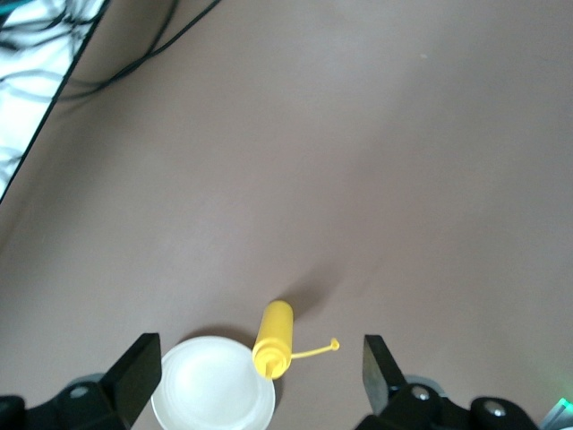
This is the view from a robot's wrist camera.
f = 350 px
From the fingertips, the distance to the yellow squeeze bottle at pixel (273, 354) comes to 273 millimetres.
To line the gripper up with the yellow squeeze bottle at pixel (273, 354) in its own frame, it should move 5 millimetres left and 135 millimetres down.
